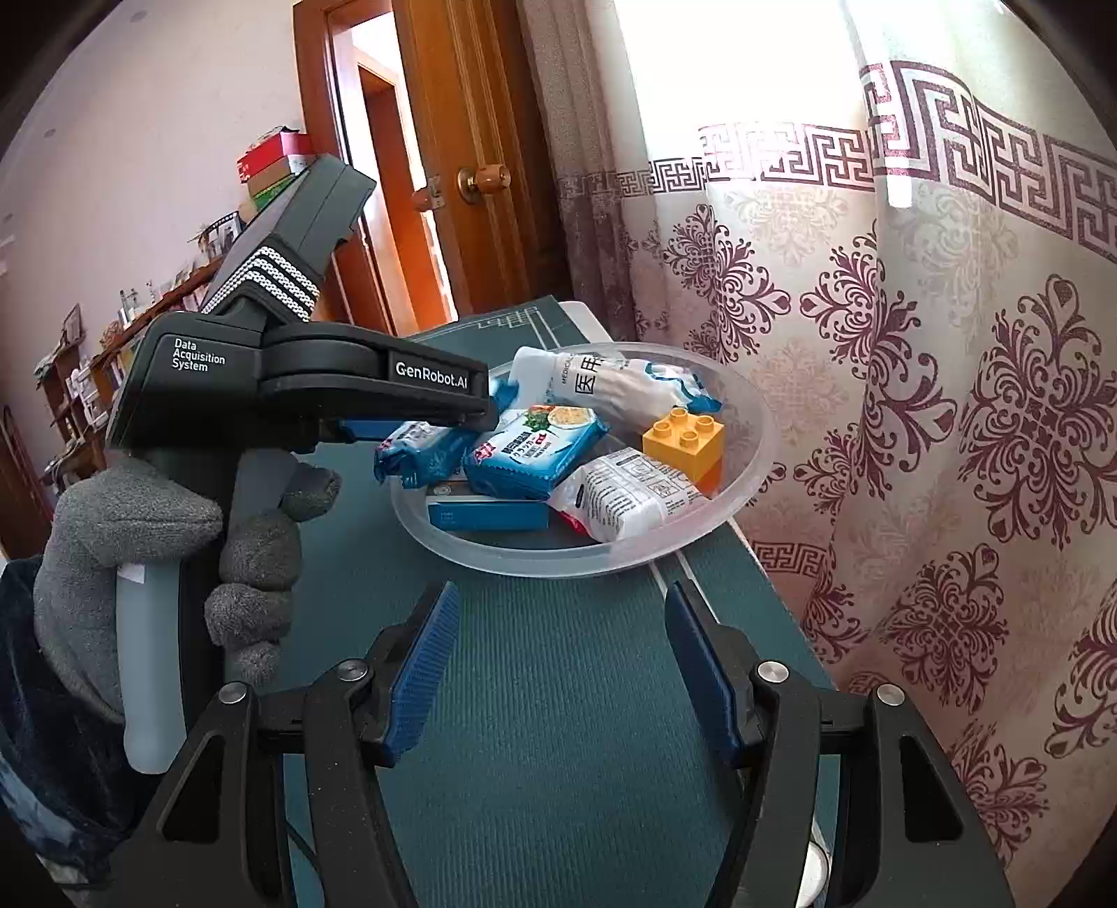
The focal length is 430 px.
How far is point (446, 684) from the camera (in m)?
0.164
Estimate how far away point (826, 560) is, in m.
0.222
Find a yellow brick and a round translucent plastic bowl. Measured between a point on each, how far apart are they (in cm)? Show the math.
Yellow brick: pixel (688, 443), depth ≈ 19.9 cm
Round translucent plastic bowl: pixel (549, 553), depth ≈ 16.6 cm
Gap across the image ≈ 8.0 cm
Depth gap = 19.9 - 16.6 = 3.3 cm
Straight-line distance = √(gap across the image² + depth gap²) = √(8.0² + 3.3²) = 8.7 cm
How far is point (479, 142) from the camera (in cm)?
60.9
